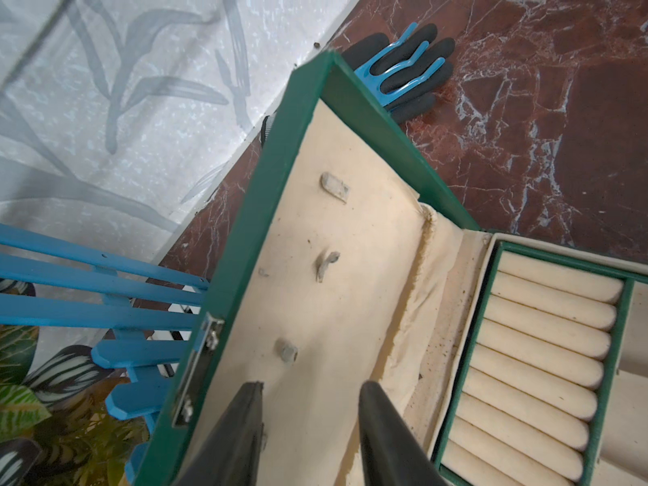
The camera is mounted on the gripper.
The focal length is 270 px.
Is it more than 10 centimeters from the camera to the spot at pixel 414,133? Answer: yes
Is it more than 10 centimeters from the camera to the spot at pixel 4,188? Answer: yes
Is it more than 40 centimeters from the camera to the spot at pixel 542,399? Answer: no
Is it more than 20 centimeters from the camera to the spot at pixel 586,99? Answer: yes
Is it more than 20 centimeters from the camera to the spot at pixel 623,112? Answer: yes
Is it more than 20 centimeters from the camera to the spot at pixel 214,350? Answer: no
